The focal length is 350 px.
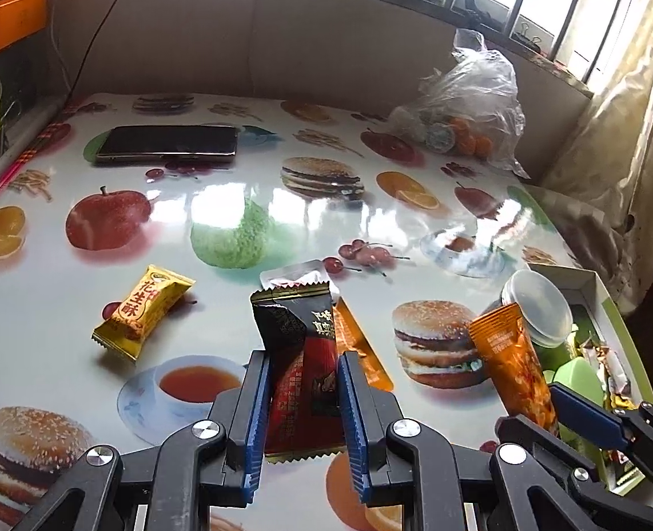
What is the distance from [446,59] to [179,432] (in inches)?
25.88

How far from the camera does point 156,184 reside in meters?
0.310

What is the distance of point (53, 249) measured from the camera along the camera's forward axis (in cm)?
22.8

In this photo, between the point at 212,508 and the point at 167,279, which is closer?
the point at 212,508

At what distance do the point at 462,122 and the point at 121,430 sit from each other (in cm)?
55.7

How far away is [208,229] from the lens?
286 millimetres

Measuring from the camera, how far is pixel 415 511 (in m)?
0.054

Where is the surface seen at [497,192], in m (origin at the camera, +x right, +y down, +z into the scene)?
(0.258, -0.109, 0.476)

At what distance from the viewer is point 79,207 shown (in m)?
0.264

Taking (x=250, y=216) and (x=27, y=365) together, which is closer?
(x=27, y=365)

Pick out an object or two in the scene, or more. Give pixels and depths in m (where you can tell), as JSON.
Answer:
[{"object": "table", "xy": [35, 324], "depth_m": 0.183}, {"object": "black-and-red snack packet", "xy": [304, 364], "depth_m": 0.109}, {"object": "clear plastic bag", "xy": [464, 118]}, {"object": "yellow candy packet", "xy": [144, 312], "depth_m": 0.198}, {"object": "dark phone", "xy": [170, 143], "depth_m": 0.346}]

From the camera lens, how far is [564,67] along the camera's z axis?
610 mm

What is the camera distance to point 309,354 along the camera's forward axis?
0.110 m

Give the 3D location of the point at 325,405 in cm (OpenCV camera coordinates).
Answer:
(0.0, 4.5, 10.8)

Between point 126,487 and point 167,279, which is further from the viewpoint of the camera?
point 167,279

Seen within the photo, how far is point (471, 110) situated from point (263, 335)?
48.8 cm

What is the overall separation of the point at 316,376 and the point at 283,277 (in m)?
0.164

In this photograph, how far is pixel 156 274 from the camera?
0.744ft
